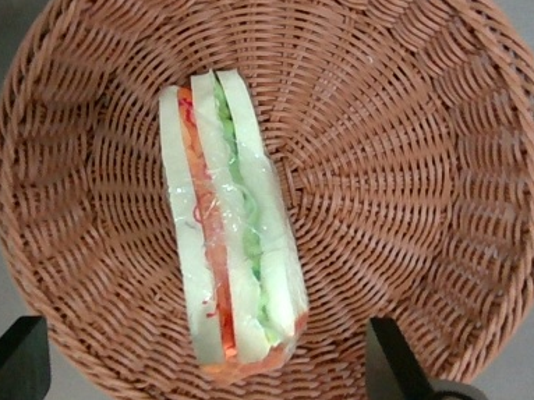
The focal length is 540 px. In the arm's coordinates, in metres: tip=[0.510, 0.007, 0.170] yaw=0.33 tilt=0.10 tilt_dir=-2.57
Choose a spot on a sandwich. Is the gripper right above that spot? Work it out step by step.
Sandwich: pixel (227, 227)
Spot straight below the gripper: (238, 241)
Gap right in the picture ~ -0.006 m
Gap up in the picture ~ 0.004 m
Picture right, in the arm's axes = (cos(yaw), sin(yaw)) = (cos(0.33), sin(0.33)) = (0.946, 0.324)
Picture up, in the arm's axes = (-sin(yaw), cos(yaw)) = (-0.324, 0.946)
Move = gap right * picture right + gap up * picture up = -0.006 * (0.946, 0.324) + 0.004 * (-0.324, 0.946) = (-0.007, 0.002) m
New position = tip + move = (0.510, 0.007) + (-0.007, 0.002) = (0.503, 0.009) m
Distance to move = sqrt((-0.007)**2 + 0.002**2) = 0.007 m
Lined up (within 0.02 m)? 0.007 < 0.02, so yes
